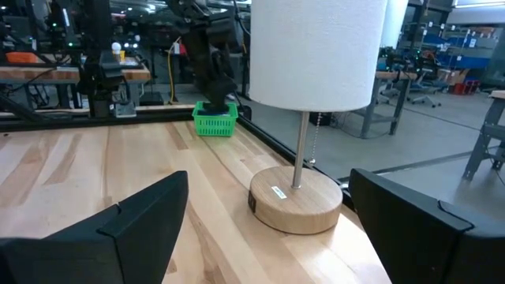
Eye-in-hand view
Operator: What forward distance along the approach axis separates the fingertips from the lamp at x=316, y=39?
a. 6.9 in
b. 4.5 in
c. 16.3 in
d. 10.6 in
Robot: a.
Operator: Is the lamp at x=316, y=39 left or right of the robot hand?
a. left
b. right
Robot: b.
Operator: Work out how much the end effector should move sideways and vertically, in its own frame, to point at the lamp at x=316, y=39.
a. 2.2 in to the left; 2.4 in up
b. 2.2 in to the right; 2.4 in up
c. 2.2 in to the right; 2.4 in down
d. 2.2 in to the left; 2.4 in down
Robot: b.
